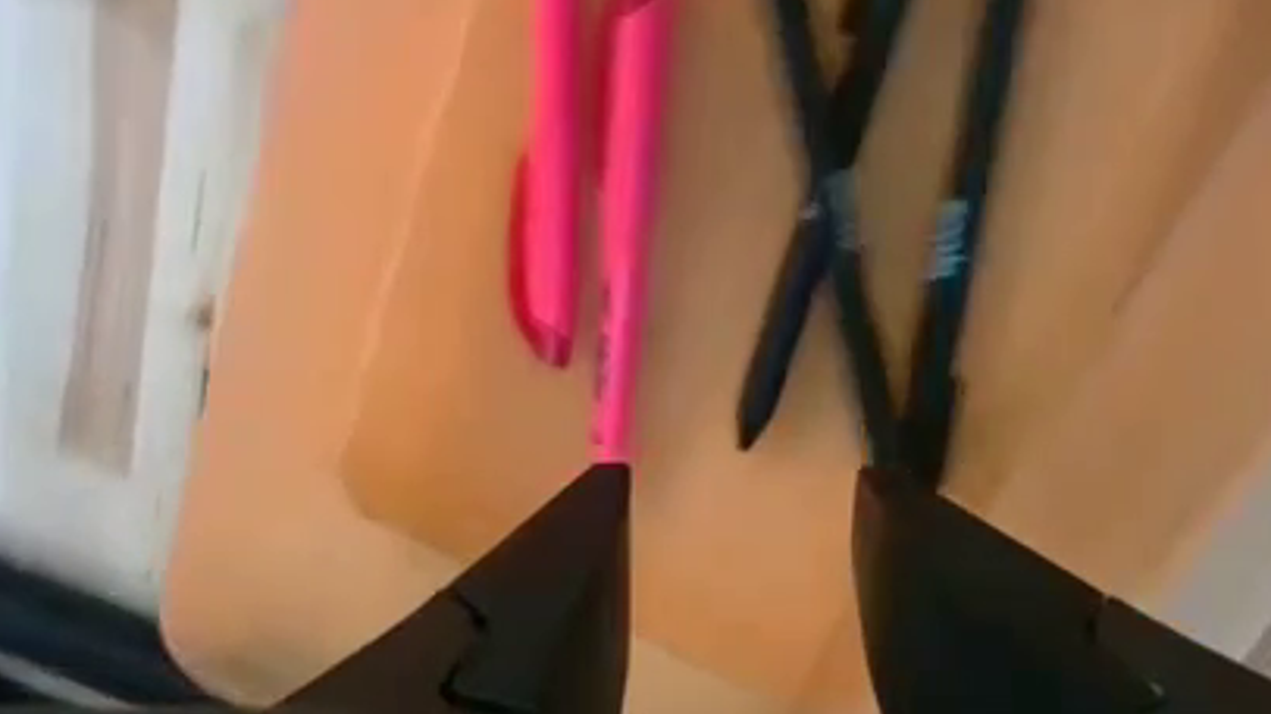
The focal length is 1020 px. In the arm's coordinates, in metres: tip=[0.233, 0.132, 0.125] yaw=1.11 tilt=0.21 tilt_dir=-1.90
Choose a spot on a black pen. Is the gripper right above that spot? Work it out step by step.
Black pen: pixel (956, 239)
Spot straight below the gripper: (832, 216)
Offset right in the picture ≈ 0.027 m
Offset up in the picture ≈ -0.005 m
Picture right, in the arm's axes = (cos(yaw), sin(yaw)) = (cos(1.11), sin(1.11)) = (0.445, 0.896)
Picture up, in the arm's axes = (-sin(yaw), cos(yaw)) = (-0.896, 0.445)
Move = offset right × picture right + offset up × picture up = 0.027 × (0.445, 0.896) + (-0.005) × (-0.896, 0.445) = (0.016, 0.022) m
Goal = tip + move = (0.233, 0.132) + (0.016, 0.022) = (0.249, 0.154) m
Length of the move = √(0.016² + 0.022²) = 0.027 m
Lined up (within 0.02 m)? 0.027 ≥ 0.02, so no
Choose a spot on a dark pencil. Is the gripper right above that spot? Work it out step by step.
Dark pencil: pixel (831, 189)
Spot straight below the gripper: (832, 216)
Offset right in the picture ≈ -0.001 m
Offset up in the picture ≈ 0.006 m
Picture right, in the arm's axes = (cos(yaw), sin(yaw)) = (cos(1.11), sin(1.11)) = (0.445, 0.896)
Picture up, in the arm's axes = (-sin(yaw), cos(yaw)) = (-0.896, 0.445)
Move = offset right × picture right + offset up × picture up = -0.001 × (0.445, 0.896) + 0.006 × (-0.896, 0.445) = (-0.006, 0.002) m
Goal = tip + move = (0.233, 0.132) + (-0.006, 0.002) = (0.227, 0.134) m
Length of the move = √((-0.006)² + 0.002²) = 0.006 m
Lined up (within 0.02 m)? 0.006 < 0.02, so yes
